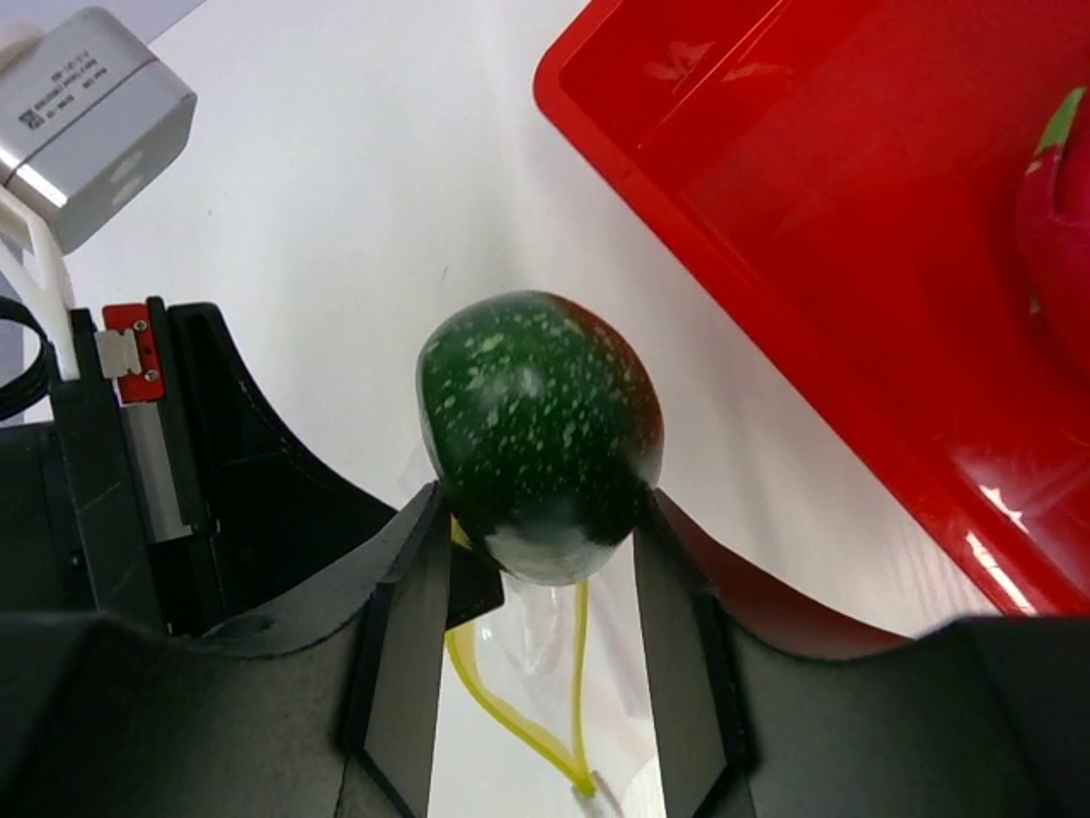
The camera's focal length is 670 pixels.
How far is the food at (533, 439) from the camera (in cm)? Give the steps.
Actual span ~ 4.4 cm
Edge pixels: (438, 478), (654, 391)
Span in the image = sqrt((654 - 438)**2 + (478 - 391)**2) = 233 px
Distance from the camera = focal length * actual span / span in the image = 670 * 4.4 / 233 = 12.7 cm
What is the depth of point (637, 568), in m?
0.096
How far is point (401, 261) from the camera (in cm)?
40.8
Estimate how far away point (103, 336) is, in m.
0.127
